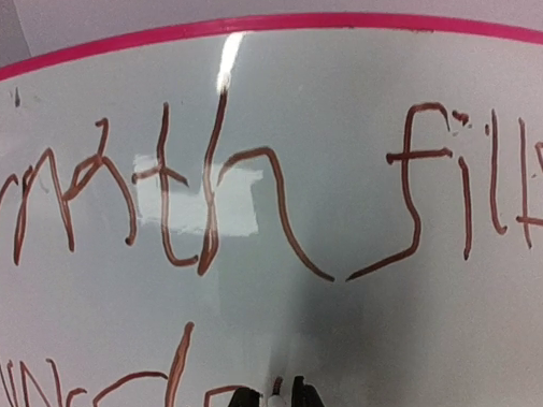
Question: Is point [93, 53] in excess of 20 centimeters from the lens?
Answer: No

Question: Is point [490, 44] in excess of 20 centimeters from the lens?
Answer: No

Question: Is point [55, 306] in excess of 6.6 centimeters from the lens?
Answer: Yes

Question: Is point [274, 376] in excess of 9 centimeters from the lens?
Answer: Yes

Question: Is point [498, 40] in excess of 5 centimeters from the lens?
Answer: Yes

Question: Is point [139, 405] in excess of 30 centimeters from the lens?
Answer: No

